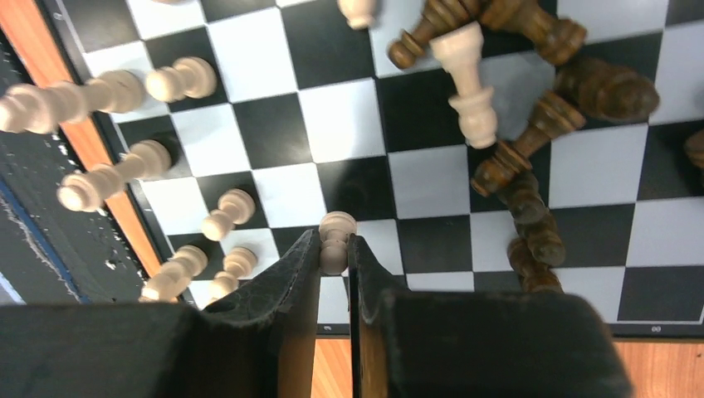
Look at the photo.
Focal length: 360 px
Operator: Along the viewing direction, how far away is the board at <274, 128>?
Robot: About 15.6 centimetres from the camera.
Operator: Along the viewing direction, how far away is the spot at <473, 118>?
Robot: About 12.6 centimetres from the camera.
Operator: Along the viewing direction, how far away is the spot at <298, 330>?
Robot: About 8.4 centimetres from the camera.
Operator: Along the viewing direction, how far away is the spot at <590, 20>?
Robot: About 11.8 centimetres from the camera.
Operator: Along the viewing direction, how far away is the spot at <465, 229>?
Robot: About 16.0 centimetres from the camera.
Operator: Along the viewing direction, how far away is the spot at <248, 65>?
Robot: About 14.6 centimetres from the camera.
